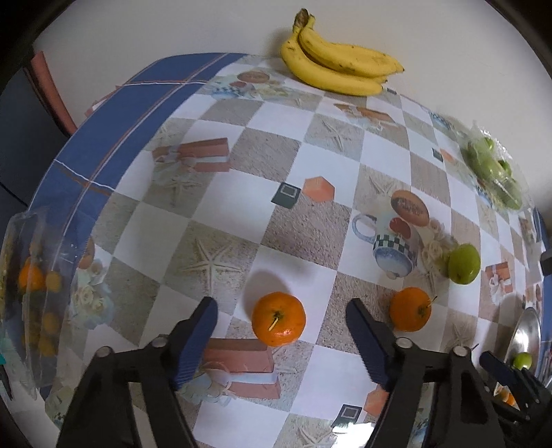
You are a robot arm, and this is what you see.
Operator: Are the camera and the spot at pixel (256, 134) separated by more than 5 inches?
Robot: yes
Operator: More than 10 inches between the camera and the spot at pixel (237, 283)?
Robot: no
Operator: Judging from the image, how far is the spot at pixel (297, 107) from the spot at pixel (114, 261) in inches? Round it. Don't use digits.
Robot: eleven inches
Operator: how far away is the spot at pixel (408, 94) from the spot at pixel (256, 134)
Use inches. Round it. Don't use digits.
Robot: thirteen inches
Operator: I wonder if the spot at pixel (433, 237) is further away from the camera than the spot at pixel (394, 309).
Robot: yes
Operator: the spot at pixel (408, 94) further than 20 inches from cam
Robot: no
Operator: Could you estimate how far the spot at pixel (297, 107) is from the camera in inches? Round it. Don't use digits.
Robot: nine inches
